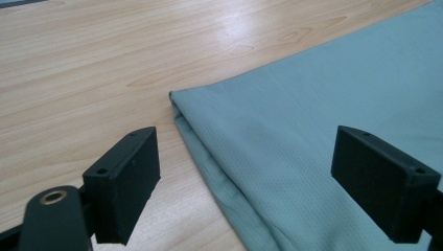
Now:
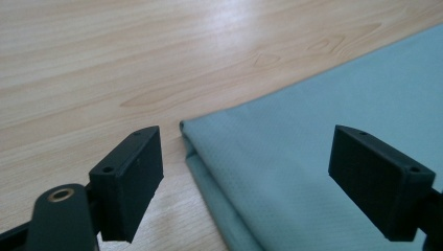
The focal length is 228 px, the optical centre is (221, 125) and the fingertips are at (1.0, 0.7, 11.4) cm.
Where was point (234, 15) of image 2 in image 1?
[218, 16]
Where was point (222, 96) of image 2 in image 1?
[204, 77]
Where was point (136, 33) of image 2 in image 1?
[139, 34]
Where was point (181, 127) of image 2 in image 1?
[170, 96]
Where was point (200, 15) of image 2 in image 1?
[189, 18]
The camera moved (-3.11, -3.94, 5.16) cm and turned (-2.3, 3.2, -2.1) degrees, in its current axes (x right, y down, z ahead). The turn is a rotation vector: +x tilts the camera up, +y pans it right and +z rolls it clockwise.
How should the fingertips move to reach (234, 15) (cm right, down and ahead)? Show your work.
Same point in image 1: (218, 16)
Lens distortion: small
Corrected for the turn = (218, 16) rotated by (2.3, -3.2, 2.1) degrees = (209, 4)
Shift in x = 209 - 234 = -25 px
Pixels from centre = 209 - 221 = -12 px
Depth = (focal length × move right - pixels from centre × move ahead) / shift = (228 × (-3.11) - (-12) × 5.16) / (-25) = (-709.08 - (-61.92)) / (-25) = -647.16 / (-25) = 25.9 cm
Right of the camera ≈ 1.5 cm
Down from the camera ≈ -12.7 cm
Offset = (right, down, depth) - fingertips = (1.5, -12.7, 25.9) - (1.0, 0.7, 11.4) = (0.5, -13.4, 14.5) cm
If I closed now, would that point be between the fingertips? no
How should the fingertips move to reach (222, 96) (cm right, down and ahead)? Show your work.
Same point in image 1: (204, 77)
Lens distortion: small
Corrected for the turn = (204, 77) rotated by (2.3, -3.2, 2.1) degrees = (193, 66)
Shift in y = 66 - 96 = -30 px
Pixels from centre = 66 - 125 = -59 px
Depth = (focal length × move down - pixels from centre × move ahead) / shift = (228 × (-3.94) - (-59) × 5.16) / (-30) = (-898.32 - (-304.44)) / (-30) = -593.88 / (-30) = 19.8 cm
Right of the camera = (x - centre x) × depth / focal length = (222 - 221) × 19.8 / 228 = 0.1 cm
Down from the camera = (y - centre y) × depth / focal length = (96 - 125) × 19.8 / 228 = -2.5 cm
Offset = (right, down, depth) - fingertips = (0.1, -2.5, 19.8) - (1.0, 0.7, 11.4) = (-0.9, -3.2, 8.4) cm
If I closed now, would that point be between the fingertips? no
